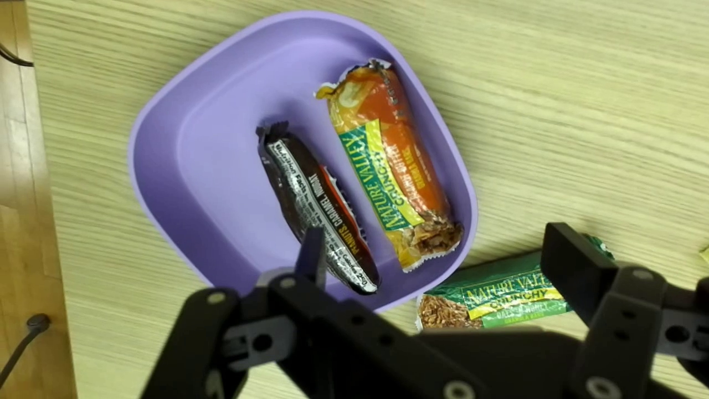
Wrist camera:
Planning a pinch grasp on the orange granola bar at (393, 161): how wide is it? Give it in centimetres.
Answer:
about 4.0 centimetres
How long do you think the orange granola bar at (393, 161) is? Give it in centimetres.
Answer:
about 12.0 centimetres
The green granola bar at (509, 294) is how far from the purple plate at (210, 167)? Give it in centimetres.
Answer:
about 21.0 centimetres
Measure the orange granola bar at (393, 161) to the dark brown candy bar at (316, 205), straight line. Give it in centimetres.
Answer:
about 5.5 centimetres
